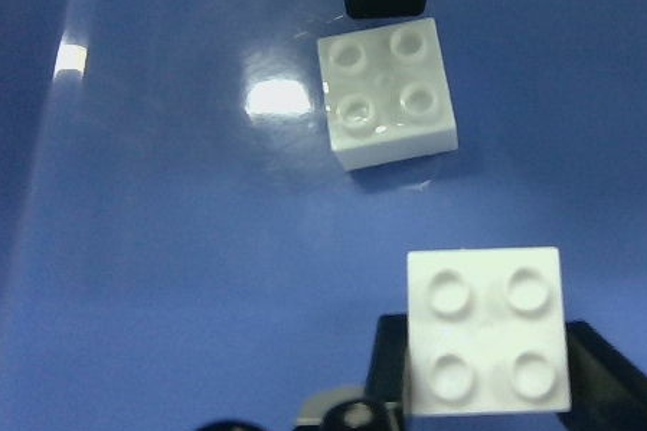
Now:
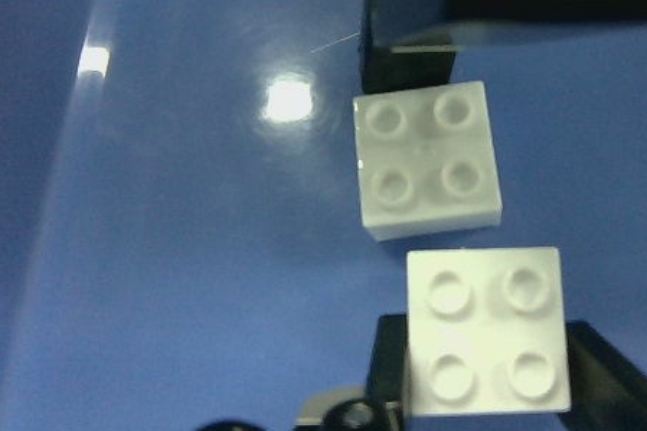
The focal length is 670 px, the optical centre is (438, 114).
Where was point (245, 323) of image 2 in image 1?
[227, 247]
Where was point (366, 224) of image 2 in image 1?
[335, 148]
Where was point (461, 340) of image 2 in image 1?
moved
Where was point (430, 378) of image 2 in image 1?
moved
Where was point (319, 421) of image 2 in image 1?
on the gripper
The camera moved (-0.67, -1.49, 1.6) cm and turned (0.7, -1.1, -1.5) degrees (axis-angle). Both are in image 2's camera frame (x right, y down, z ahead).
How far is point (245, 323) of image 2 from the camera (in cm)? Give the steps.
Match in image 1: (227, 247)
Lens distortion: small
Corrected for the turn = (227, 247) rotated by (-0.7, 1.1, 1.5) degrees = (237, 249)
Parallax in y = 249 - 323 = -74 px
Pixels from centre = 249 - 114 = 135 px
Depth = (focal length × move down - pixels from centre × move ahead) / parallax = (670 × (-1.49) - 135 × 1.6) / (-74) = (-998.3 - 216) / (-74) = -1214.3 / (-74) = 16.4 cm
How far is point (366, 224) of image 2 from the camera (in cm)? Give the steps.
Match in image 1: (335, 148)
Lens distortion: small
Corrected for the turn = (335, 148) rotated by (-0.7, 1.1, 1.5) degrees = (347, 154)
Parallax in y = 154 - 224 = -70 px
Pixels from centre = 154 - 114 = 40 px
Depth = (focal length × move down - pixels from centre × move ahead) / parallax = (670 × (-1.49) - 40 × 1.6) / (-70) = (-998.3 - 64) / (-70) = -1062.3 / (-70) = 15.2 cm
